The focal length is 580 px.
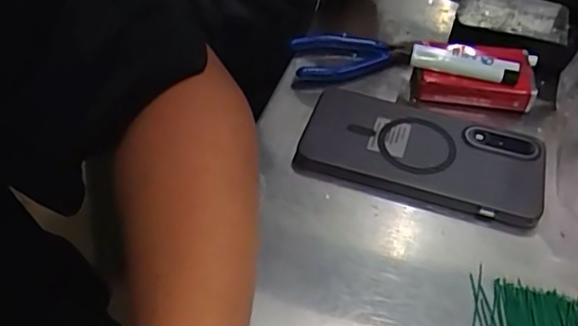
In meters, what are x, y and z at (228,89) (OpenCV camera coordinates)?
(-0.037, -0.045, 0.360)

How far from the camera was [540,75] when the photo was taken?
0.48 metres

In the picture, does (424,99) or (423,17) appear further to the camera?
(423,17)

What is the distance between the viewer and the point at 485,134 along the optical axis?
1.344ft

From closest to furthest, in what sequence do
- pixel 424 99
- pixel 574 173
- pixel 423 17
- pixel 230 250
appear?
pixel 230 250 → pixel 574 173 → pixel 424 99 → pixel 423 17

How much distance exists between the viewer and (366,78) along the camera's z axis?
480mm

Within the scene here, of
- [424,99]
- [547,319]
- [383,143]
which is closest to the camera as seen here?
[547,319]

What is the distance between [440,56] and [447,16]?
10.8 cm

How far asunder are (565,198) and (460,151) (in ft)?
0.24

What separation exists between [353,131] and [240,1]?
22.2cm

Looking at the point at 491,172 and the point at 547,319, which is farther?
the point at 491,172

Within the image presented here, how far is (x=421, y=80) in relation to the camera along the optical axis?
448mm

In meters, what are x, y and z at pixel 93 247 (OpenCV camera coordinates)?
(-0.105, 0.045, 0.314)

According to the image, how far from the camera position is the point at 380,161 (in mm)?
393

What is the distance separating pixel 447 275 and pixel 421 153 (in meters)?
0.09

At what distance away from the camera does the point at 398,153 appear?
1.307ft

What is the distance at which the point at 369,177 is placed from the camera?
15.23 inches

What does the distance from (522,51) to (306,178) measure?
0.691 feet

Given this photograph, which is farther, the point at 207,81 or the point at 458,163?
the point at 458,163

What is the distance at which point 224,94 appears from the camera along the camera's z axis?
0.35m

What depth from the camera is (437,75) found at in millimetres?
441

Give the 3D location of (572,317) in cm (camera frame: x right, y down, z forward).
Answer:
(15.7, 8.6, 32.2)

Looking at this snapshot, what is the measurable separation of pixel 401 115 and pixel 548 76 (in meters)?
0.15
